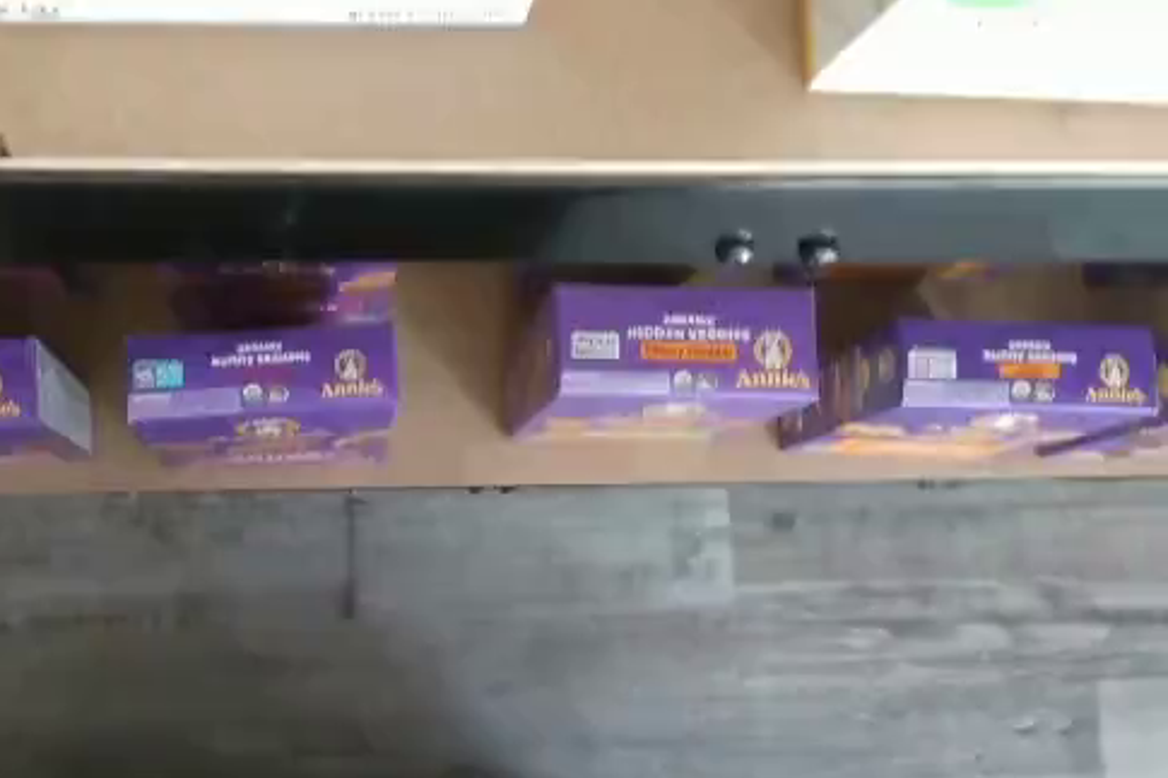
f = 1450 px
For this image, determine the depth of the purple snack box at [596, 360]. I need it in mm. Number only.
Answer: 754
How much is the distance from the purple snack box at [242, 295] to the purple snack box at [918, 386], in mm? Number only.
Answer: 381
